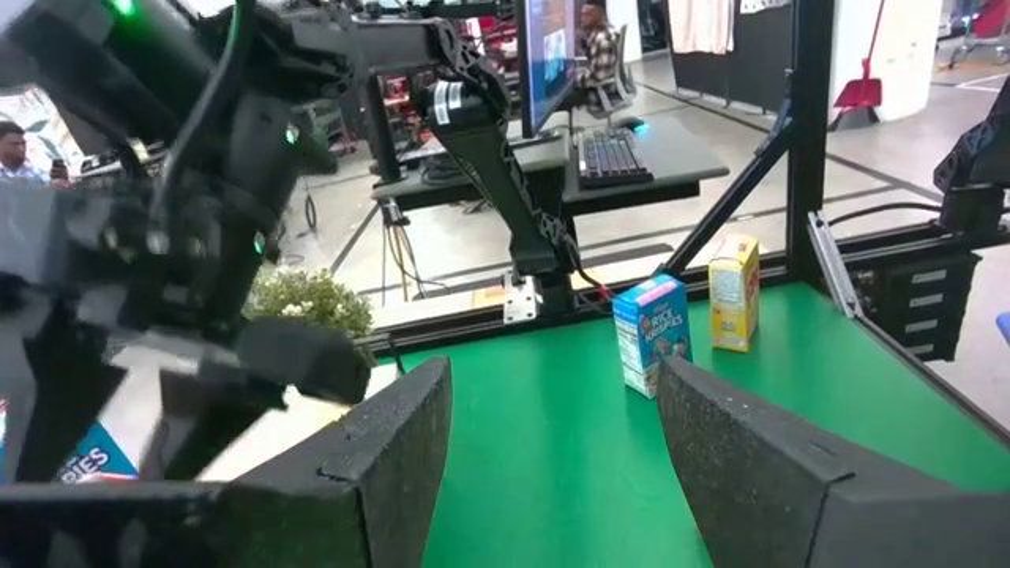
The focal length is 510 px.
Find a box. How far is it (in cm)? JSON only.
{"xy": [650, 306], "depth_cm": 54.6}
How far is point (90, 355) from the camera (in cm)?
23.5
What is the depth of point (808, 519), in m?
0.06
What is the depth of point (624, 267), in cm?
87.2
